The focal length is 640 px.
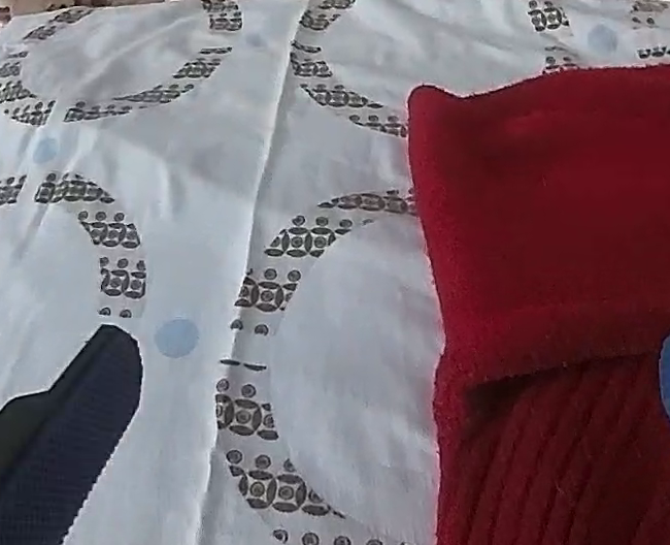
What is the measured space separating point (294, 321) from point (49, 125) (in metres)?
0.192

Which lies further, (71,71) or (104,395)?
(71,71)

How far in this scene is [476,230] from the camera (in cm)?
21.1

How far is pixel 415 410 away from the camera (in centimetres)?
20.8

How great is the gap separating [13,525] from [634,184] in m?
0.220

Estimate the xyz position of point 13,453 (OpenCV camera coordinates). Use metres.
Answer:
(-0.044, 0.027, 0.078)

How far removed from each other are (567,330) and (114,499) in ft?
0.509

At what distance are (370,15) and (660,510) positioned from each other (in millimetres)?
309

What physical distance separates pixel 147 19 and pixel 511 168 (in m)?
0.279

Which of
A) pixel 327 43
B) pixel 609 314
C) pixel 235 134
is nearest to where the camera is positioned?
pixel 609 314

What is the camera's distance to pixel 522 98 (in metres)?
0.274

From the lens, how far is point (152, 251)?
0.861 ft

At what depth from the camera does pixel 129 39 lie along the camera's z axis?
0.373m

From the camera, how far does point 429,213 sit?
0.228 m

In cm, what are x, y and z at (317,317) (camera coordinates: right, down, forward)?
(-0.6, 1.7, 23.4)

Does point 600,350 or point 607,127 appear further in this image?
point 607,127

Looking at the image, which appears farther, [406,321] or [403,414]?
[406,321]

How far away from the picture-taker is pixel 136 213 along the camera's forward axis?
0.277 metres

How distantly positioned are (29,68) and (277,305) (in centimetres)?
25.0

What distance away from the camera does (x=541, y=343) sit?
177 millimetres

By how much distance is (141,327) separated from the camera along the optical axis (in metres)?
0.239

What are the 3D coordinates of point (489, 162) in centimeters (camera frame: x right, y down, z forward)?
(6.0, -4.2, 23.8)

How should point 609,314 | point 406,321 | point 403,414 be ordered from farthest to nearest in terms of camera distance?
point 406,321 > point 403,414 > point 609,314
